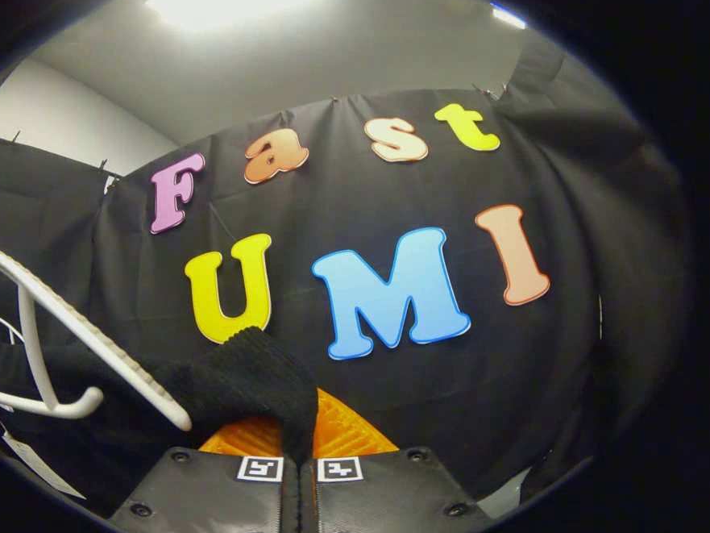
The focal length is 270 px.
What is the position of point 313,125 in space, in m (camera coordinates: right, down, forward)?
(-0.119, -0.574, 0.788)

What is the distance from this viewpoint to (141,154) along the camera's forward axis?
5.345 ft

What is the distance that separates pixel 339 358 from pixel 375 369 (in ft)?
0.29

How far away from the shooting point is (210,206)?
711 mm

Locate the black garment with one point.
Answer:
(240,376)

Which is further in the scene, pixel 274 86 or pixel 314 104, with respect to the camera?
pixel 274 86

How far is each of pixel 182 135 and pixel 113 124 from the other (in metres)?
0.79

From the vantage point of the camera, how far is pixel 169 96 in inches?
49.69

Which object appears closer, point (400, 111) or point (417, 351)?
point (417, 351)

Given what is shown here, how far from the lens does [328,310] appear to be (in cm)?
58.5

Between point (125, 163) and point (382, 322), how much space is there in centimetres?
265.1

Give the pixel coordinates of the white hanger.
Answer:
(32, 342)

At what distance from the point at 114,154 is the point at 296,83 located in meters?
1.79

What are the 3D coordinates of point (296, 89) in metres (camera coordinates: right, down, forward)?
(-0.390, -1.762, 1.702)

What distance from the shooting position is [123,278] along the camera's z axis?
654 millimetres

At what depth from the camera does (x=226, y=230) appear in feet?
2.22

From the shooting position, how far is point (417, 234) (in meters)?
0.62

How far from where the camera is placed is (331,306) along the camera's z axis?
0.59 meters

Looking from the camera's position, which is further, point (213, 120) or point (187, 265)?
point (213, 120)
